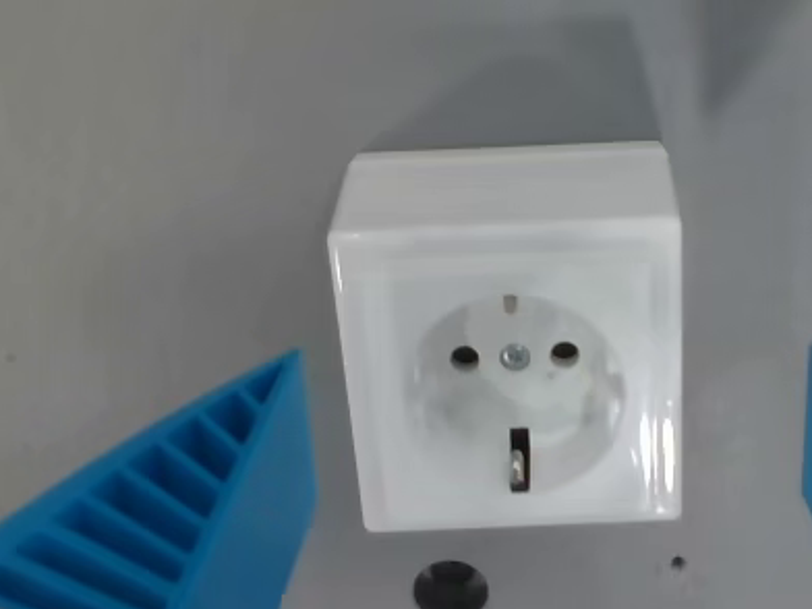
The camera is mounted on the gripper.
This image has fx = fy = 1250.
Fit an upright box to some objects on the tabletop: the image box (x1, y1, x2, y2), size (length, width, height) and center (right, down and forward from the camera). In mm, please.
- white power socket: [327, 143, 682, 532], [61, 60, 50], [21, 4, 243] mm

